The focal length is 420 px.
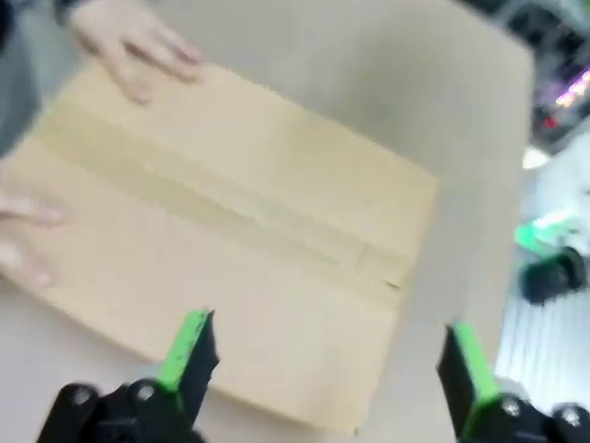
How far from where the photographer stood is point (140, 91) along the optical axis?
13.70 inches

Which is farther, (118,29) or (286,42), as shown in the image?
(286,42)

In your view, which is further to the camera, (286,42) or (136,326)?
(286,42)

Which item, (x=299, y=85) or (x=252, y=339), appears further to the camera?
(x=299, y=85)

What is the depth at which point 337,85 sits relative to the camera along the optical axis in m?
0.547

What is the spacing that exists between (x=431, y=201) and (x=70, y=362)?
0.373 m

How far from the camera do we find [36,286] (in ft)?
0.887

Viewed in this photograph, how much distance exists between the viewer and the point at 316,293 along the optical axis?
1.055ft

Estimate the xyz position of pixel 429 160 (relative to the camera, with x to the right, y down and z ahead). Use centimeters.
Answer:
(17.5, -8.0, 53.1)

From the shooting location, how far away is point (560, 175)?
1.942 ft

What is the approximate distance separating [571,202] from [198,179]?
23.36 inches

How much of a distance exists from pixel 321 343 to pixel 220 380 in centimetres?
8.0

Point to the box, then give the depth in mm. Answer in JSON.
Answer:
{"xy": [222, 250], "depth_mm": 320}

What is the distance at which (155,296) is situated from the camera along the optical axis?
0.293 metres

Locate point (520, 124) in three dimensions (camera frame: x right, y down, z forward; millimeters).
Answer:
(361, -156, 602)

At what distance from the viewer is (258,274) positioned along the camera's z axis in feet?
1.044

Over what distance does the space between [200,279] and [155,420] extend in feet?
0.727

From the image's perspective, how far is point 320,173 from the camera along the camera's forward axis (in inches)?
14.37
